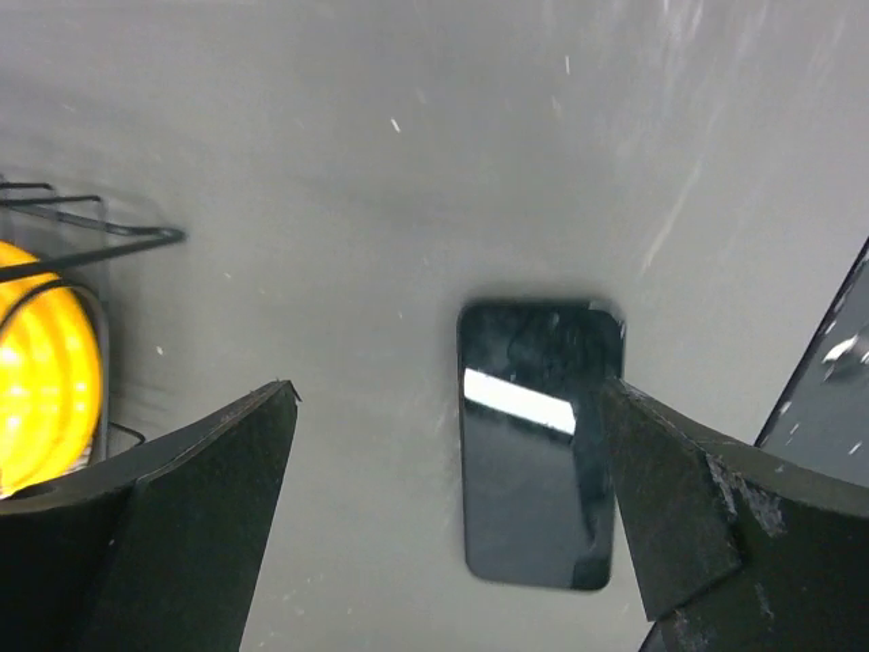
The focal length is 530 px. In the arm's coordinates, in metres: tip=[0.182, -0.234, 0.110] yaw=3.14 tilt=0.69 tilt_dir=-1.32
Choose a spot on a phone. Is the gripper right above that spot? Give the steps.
Phone: at (535, 359)
Spot straight below the gripper: (489, 328)
Offset right in the image ~ 0.020 m
Offset up in the image ~ -0.013 m
Image right, in the arm's axes = (cos(yaw), sin(yaw)) = (cos(3.14), sin(3.14)) = (-1.000, 0.002)
Image up, in the arm's axes = (-sin(yaw), cos(yaw)) = (-0.002, -1.000)
Move = offset right * image right + offset up * image up = 0.020 * (-1.000, 0.002) + (-0.013) * (-0.002, -1.000) = (-0.020, 0.013) m
Target = tip + move = (0.182, -0.234) + (-0.020, 0.013) = (0.162, -0.221) m
Length of the move = sqrt((-0.020)**2 + 0.013**2) = 0.024 m
Lined up (within 0.02 m)? 0.024 >= 0.02, so no
